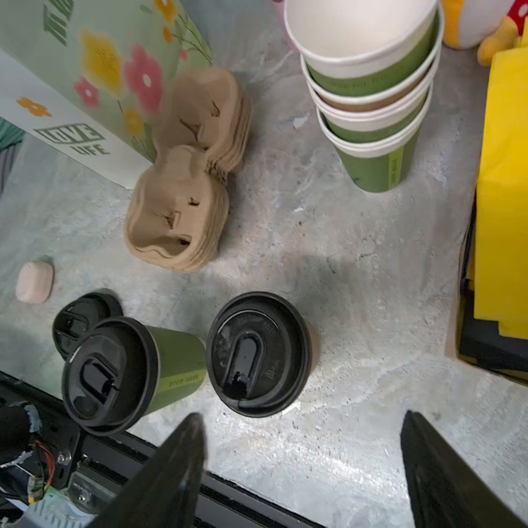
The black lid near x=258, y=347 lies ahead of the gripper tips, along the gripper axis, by 109mm.
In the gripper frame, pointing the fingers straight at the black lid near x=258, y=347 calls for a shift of 29mm left and 67mm down.
